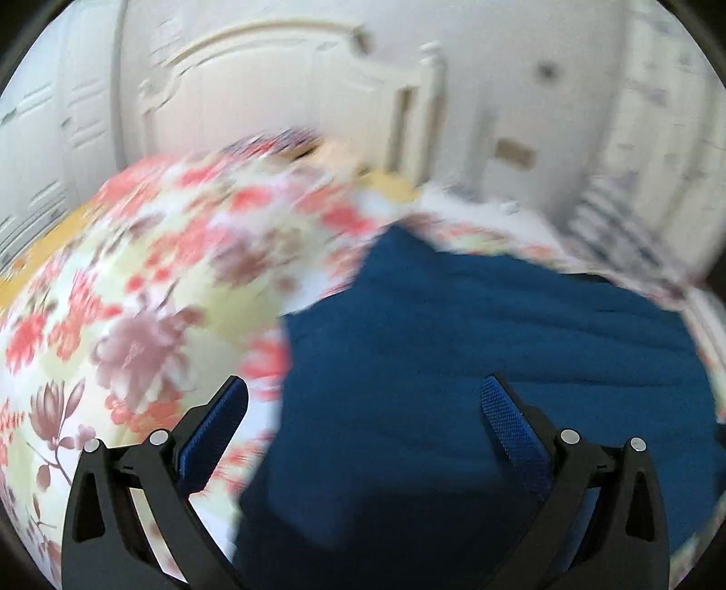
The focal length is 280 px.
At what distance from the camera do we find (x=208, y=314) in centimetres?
17.8

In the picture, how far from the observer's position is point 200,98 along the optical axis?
0.87 metres

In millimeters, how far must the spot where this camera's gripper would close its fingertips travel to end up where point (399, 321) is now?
51

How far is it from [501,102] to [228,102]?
111.5 centimetres

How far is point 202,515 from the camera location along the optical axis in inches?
3.94

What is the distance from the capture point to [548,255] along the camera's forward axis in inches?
14.98

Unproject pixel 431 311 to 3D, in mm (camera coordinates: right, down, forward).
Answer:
(44, 7, 181)

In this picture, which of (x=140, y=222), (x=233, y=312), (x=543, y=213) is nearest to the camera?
(x=233, y=312)

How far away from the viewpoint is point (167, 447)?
0.06 meters

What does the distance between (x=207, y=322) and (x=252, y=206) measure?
151mm

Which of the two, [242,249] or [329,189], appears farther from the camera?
[329,189]

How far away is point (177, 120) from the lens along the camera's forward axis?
940mm

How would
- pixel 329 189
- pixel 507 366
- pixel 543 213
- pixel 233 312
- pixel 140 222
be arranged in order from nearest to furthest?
1. pixel 507 366
2. pixel 233 312
3. pixel 140 222
4. pixel 329 189
5. pixel 543 213

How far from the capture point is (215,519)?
4.00 inches

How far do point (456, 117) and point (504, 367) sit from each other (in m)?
1.05

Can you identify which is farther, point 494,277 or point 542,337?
point 494,277

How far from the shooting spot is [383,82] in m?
0.79

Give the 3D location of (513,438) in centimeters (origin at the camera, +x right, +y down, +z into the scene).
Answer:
(5.2, 4.8, 8.0)

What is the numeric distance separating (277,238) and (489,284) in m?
0.20

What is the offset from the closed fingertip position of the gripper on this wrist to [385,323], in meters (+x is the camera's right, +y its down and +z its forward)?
(0.012, -0.021, 0.039)

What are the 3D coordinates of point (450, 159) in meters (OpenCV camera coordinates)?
(0.336, -0.553, 0.972)

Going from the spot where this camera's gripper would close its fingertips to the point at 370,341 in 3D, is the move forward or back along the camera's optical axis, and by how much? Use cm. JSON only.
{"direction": "forward", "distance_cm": 2.9}

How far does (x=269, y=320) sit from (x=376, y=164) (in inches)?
38.71

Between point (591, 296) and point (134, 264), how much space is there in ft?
1.38

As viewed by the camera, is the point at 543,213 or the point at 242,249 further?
the point at 543,213

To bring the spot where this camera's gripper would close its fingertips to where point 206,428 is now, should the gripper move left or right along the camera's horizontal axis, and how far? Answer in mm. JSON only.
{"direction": "left", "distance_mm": 51}

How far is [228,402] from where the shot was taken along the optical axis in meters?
0.09
